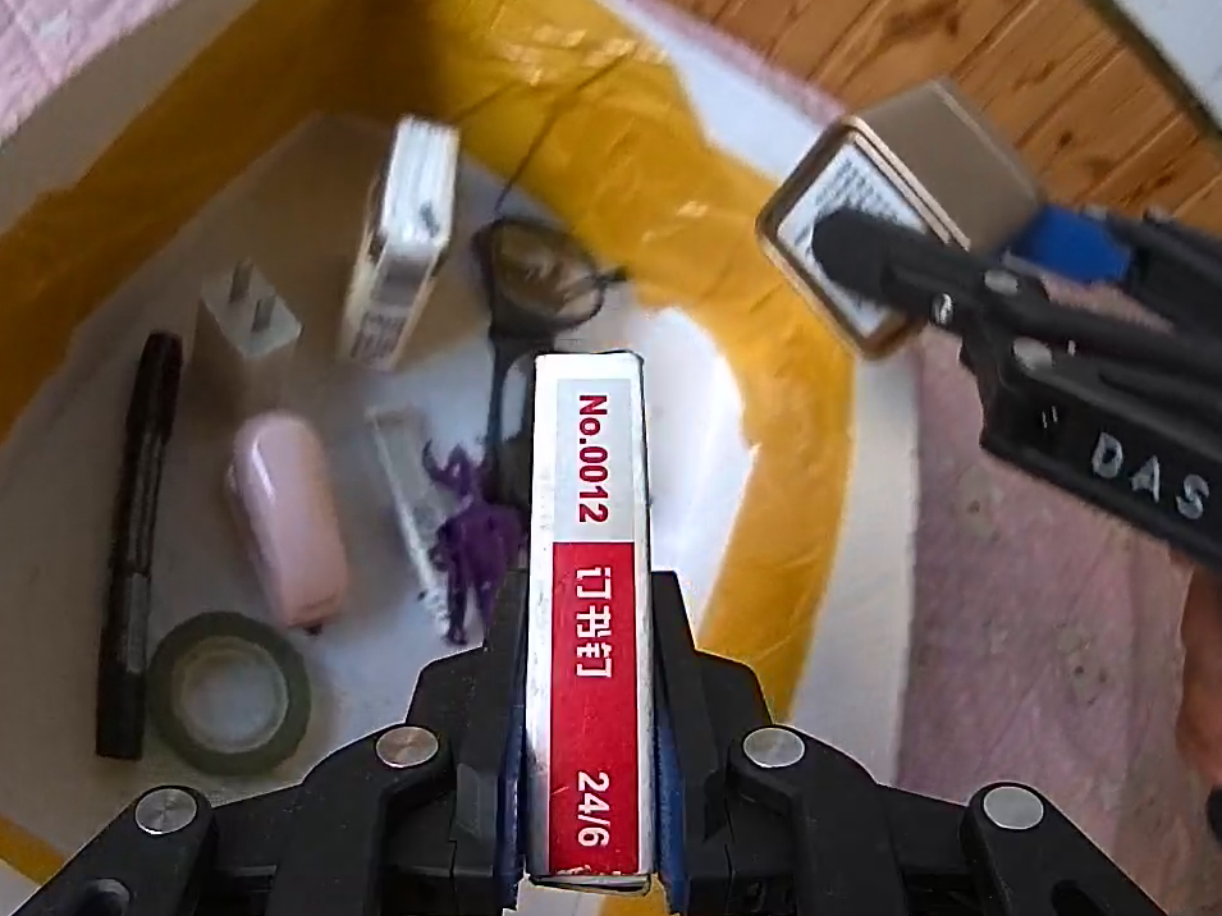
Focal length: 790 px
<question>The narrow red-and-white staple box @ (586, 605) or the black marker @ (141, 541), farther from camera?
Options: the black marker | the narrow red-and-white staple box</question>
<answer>the black marker</answer>
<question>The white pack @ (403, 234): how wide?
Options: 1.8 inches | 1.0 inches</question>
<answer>1.0 inches</answer>
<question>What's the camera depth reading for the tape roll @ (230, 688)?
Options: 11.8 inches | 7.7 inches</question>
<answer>7.7 inches</answer>
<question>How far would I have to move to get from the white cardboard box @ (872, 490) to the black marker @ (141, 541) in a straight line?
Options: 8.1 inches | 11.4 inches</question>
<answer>8.1 inches</answer>
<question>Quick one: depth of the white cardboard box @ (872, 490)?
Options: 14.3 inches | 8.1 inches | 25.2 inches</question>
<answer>8.1 inches</answer>
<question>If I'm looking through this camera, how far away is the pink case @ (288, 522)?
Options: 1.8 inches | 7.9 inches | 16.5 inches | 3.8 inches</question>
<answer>7.9 inches</answer>
